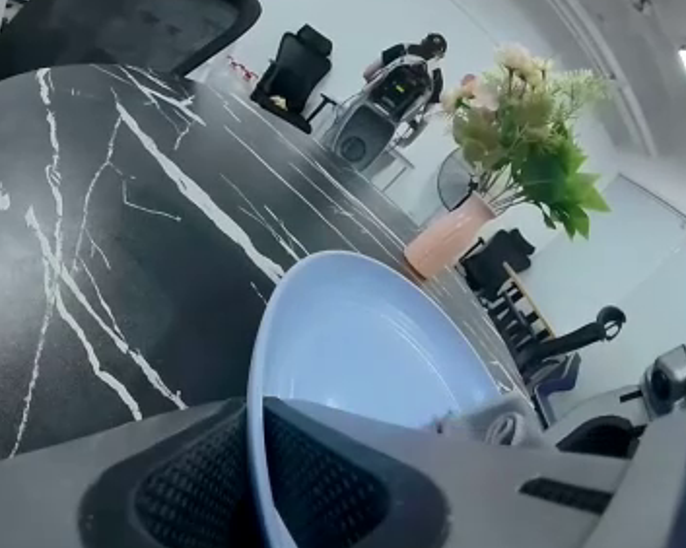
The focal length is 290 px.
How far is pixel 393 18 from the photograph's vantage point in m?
2.158

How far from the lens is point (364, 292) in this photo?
213 millimetres

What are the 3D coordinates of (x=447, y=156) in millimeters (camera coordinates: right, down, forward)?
(1063, -1113, 2826)

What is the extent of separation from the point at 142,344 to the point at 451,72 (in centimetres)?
321.1

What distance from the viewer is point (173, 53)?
38.3 cm

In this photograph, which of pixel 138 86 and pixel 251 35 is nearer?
pixel 138 86

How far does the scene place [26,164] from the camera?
8.6 centimetres

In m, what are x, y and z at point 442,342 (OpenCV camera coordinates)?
(0.083, 0.056, 0.249)

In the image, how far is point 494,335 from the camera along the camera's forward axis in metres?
0.577

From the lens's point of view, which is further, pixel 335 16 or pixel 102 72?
pixel 335 16

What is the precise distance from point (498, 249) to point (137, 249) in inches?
135.47

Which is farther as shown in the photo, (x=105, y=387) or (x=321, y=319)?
(x=321, y=319)

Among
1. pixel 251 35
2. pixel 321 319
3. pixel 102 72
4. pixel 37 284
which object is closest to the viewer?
pixel 37 284

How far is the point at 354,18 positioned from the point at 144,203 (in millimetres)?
2960

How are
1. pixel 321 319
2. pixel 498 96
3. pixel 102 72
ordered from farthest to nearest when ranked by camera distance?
pixel 498 96
pixel 102 72
pixel 321 319

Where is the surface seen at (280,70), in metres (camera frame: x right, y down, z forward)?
(-0.420, -1.694, 2.098)

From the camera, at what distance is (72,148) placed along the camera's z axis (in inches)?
4.60

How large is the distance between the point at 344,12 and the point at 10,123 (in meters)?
2.964

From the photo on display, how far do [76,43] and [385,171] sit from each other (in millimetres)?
2753

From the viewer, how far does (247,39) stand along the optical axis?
2.071m

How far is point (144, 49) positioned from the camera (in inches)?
14.18

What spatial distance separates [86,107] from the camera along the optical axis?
0.146m
